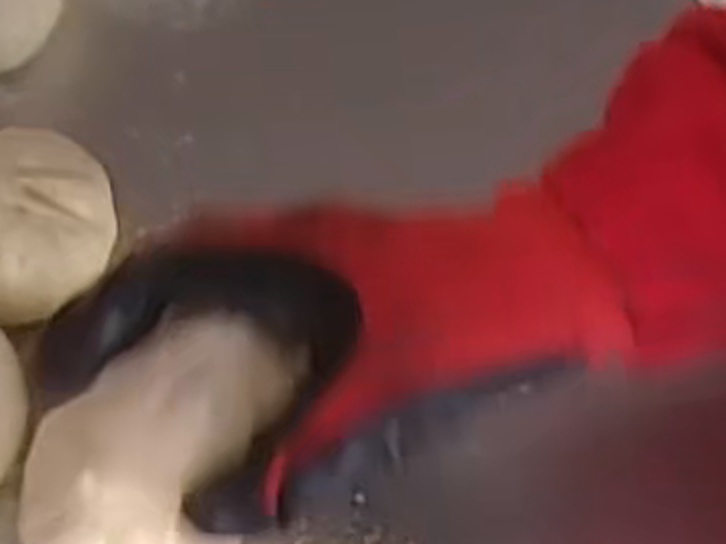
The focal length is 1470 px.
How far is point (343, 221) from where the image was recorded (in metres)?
0.398

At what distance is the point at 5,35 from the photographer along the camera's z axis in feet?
1.968

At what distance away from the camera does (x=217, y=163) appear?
1.956ft

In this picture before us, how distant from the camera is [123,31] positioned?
0.621 m

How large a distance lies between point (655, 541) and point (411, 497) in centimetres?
8.2

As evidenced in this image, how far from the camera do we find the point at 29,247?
0.535 meters

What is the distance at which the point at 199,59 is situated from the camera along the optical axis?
24.94 inches

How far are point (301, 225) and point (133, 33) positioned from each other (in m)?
0.252

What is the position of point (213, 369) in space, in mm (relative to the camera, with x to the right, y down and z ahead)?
(-40, 26, 391)

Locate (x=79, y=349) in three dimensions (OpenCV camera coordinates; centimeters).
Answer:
(-8.1, 2.2, 41.4)

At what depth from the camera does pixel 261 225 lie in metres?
0.404

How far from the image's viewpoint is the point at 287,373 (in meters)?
0.390

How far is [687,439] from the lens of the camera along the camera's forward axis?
50.6 cm

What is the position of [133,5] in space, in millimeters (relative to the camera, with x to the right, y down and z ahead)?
(-100, -116, 629)
